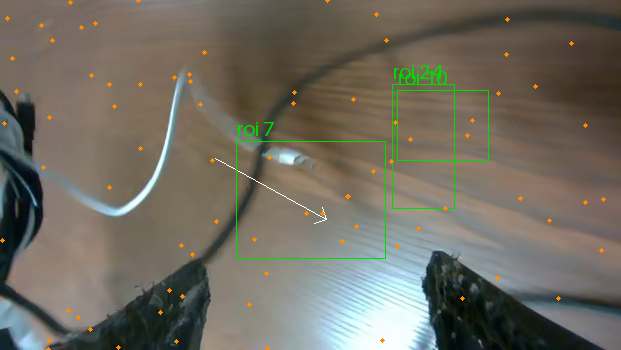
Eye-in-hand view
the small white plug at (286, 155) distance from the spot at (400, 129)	10.6 centimeters
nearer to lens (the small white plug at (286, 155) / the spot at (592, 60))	the spot at (592, 60)
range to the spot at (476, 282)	7.2 centimeters
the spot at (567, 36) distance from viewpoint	17.5 centimeters
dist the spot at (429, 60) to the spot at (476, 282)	18.6 centimeters
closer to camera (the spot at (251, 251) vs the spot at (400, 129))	the spot at (400, 129)
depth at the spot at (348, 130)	25.2 centimeters
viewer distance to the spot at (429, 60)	21.9 centimeters
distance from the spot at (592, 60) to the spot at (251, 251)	28.2 centimeters
